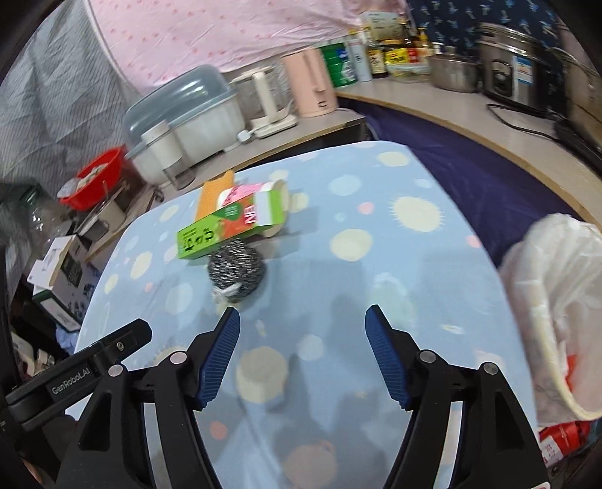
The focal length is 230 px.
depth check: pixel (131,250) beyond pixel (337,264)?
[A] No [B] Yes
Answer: B
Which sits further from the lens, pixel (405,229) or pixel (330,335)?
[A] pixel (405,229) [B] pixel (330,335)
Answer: A
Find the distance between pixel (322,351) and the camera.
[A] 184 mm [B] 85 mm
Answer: A
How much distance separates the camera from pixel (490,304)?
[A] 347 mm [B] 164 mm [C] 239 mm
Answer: B
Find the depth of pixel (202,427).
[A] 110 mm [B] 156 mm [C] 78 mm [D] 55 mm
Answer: B
